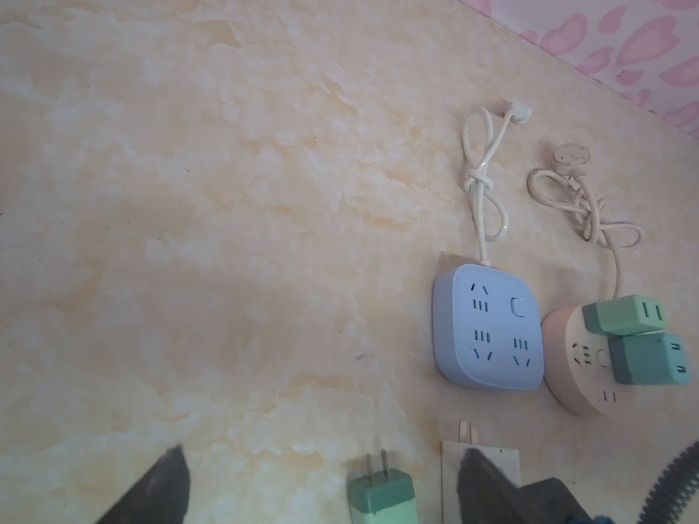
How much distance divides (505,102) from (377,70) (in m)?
0.19

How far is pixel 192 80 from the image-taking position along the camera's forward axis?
28.6 cm

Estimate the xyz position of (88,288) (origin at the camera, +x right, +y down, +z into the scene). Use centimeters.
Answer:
(-17.0, 1.6, 20.9)

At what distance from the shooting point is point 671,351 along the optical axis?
12.70 inches

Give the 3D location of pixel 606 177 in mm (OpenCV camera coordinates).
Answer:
(356, -109, 518)

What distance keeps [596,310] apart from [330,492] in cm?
29.5

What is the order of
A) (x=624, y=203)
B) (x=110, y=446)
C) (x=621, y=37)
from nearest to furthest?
(x=110, y=446) → (x=624, y=203) → (x=621, y=37)

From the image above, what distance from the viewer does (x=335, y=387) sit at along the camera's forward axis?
0.26 meters

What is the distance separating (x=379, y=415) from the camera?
0.882ft

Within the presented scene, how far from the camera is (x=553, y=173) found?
17.70 inches

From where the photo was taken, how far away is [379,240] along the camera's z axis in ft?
1.05

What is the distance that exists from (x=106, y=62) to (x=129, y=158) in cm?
8.1

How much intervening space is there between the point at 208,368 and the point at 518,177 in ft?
1.31

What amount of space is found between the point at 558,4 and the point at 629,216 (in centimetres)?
30.1

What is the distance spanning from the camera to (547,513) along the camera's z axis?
161 millimetres

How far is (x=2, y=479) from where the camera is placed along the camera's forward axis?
16.5 cm

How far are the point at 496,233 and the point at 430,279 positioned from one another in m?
0.08

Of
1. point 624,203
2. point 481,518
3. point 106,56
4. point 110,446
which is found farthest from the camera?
point 624,203

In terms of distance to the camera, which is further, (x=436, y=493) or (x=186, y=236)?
(x=436, y=493)

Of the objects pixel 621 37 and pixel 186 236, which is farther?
pixel 621 37

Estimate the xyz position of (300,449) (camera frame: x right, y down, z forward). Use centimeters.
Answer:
(-3.5, 12.4, 23.6)

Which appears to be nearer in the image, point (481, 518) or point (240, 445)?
point (481, 518)

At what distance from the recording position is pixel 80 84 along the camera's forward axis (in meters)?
0.24
